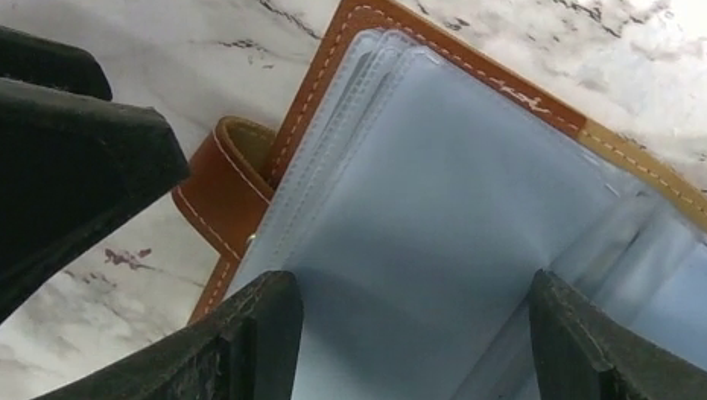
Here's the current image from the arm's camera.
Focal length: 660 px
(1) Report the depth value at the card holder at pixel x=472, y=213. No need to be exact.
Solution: about 14 cm
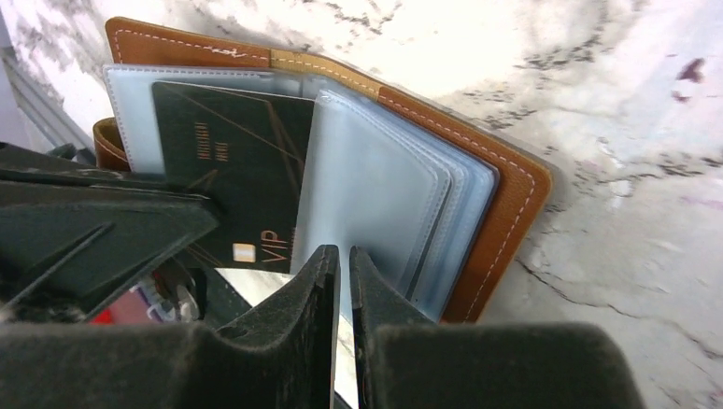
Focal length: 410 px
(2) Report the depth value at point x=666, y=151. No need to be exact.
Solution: about 9 cm
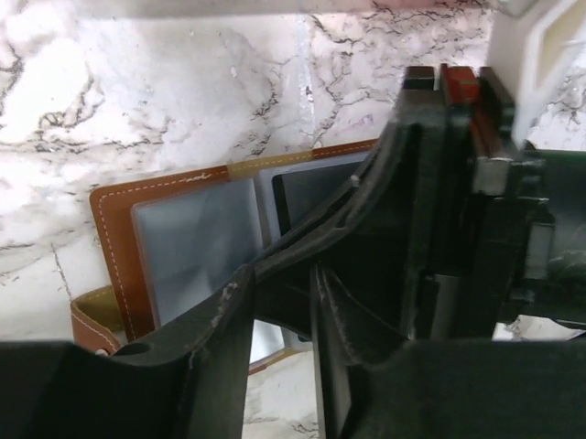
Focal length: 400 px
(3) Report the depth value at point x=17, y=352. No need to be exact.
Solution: about 3 cm
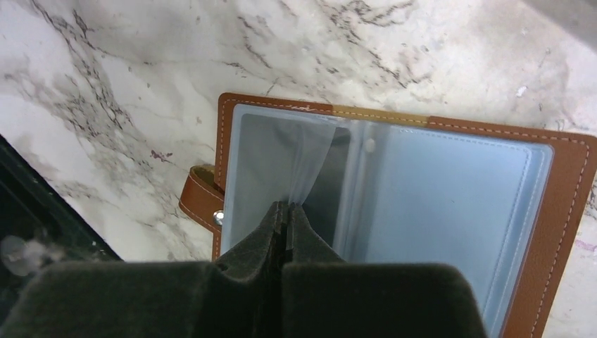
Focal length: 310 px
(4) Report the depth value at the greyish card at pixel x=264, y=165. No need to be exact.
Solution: about 15 cm
